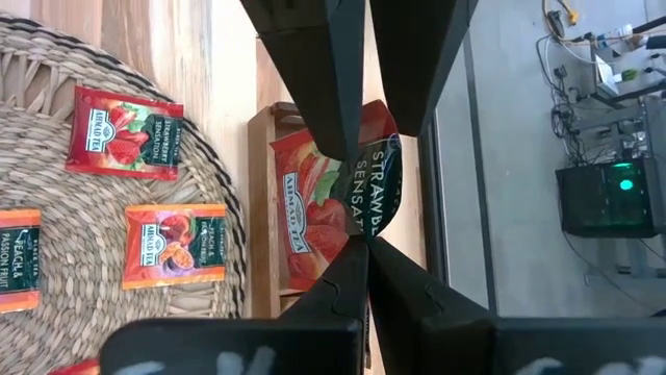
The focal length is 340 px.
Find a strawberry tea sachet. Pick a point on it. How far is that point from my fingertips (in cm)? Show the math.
Where the fingertips would meet: at (368, 246), depth: about 10.9 cm
Strawberry tea sachet: at (126, 128), depth: about 26.9 cm
Ahead = object depth - fingertip depth = 26.9 - 10.9 = 16.0 cm
Right of the fingertips: about -17.8 cm
Down from the fingertips: about -6.7 cm
Distance = sqrt(ahead^2 + right^2 + down^2) = sqrt(16.0^2 + (-17.8)^2 + (-6.7)^2) = 24.9 cm
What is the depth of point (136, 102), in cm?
27.6
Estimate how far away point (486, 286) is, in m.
1.850
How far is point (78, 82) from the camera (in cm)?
25.9
